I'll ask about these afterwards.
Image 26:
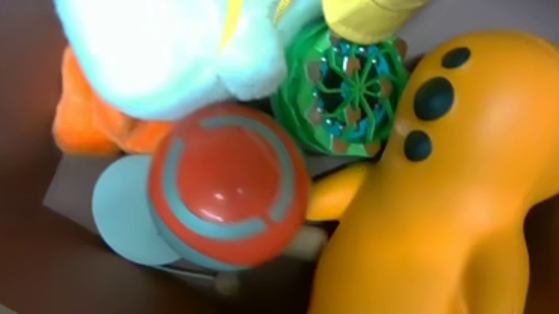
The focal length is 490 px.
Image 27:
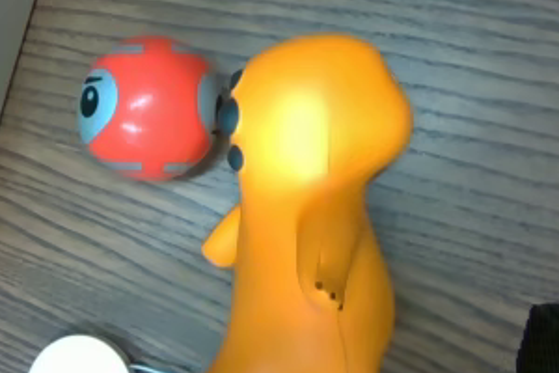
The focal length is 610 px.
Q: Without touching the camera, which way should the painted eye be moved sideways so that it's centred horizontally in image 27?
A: right
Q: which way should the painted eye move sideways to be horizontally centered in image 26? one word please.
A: left
